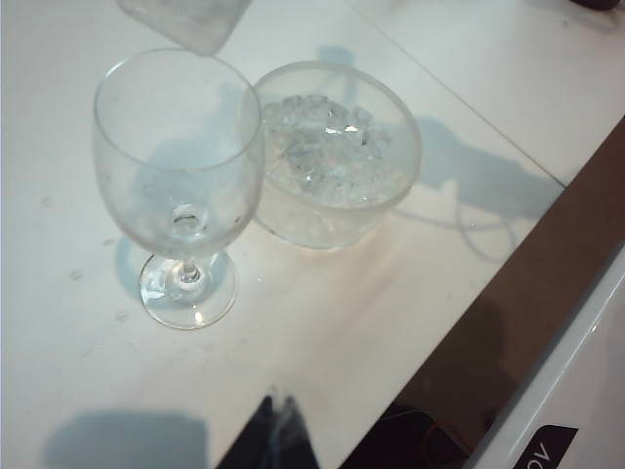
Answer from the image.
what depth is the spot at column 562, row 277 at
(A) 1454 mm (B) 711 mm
A
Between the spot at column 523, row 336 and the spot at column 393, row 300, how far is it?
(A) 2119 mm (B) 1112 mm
B
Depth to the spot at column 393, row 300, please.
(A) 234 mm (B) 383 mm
B
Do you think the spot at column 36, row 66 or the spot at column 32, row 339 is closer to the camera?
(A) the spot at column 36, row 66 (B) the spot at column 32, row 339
B
